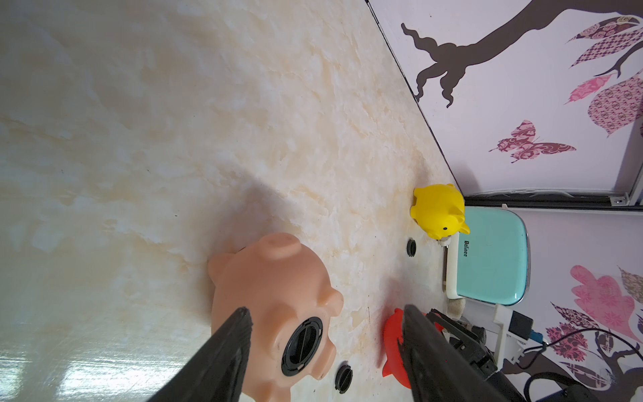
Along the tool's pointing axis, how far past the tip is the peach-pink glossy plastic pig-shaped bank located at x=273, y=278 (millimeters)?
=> 60 mm
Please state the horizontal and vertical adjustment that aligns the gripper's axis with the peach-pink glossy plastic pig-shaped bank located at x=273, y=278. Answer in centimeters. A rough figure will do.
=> left 4 cm / down 4 cm
